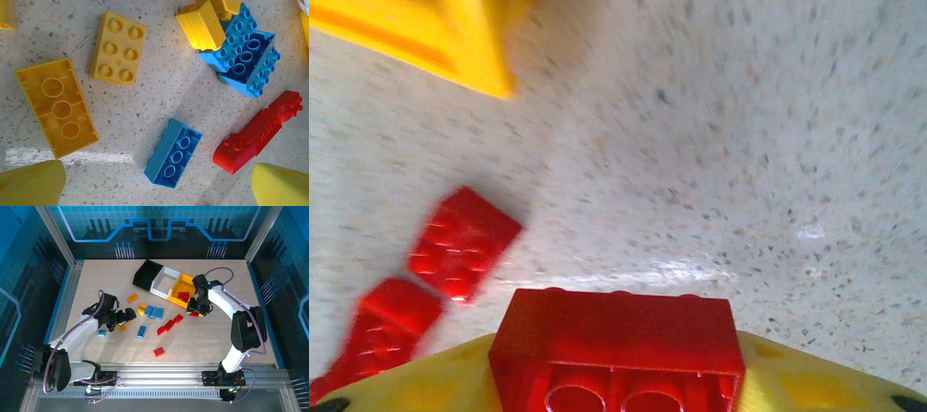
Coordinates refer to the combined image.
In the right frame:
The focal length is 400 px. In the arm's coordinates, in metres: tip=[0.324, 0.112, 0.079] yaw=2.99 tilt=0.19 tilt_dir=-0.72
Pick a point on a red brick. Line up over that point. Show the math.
Red brick: at (613, 350)
Going straight down, the gripper lands at: (615, 354)
Gap right in the picture ≈ 0.002 m
Gap up in the picture ≈ 0.013 m
Picture right, in the arm's axes = (cos(yaw), sin(yaw)) = (cos(2.99), sin(2.99)) = (-0.989, 0.151)
Picture up, in the arm's axes = (-sin(yaw), cos(yaw)) = (-0.151, -0.989)
Move = gap right × picture right + gap up × picture up = 0.002 × (-0.989, 0.151) + 0.013 × (-0.151, -0.989) = (-0.004, -0.013) m
New position = tip + move = (0.324, 0.112) + (-0.004, -0.013) = (0.320, 0.099) m
Length of the move = √((-0.004)² + (-0.013)²) = 0.014 m
Lined up to begin with (within 0.02 m)? 0.014 < 0.02, so yes
